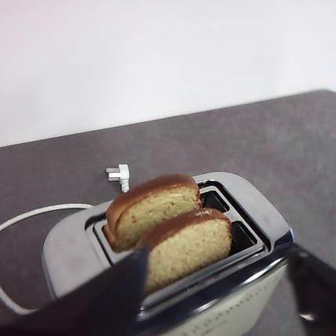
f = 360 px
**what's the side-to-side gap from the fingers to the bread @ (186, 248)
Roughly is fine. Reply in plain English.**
For the fingers to line up with the bread @ (186, 248), the hand should shift 3 cm to the left.

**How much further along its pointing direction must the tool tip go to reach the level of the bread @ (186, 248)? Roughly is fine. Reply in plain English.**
Along the tool axis, the bread @ (186, 248) sits beyond the tool tip by 17 cm.

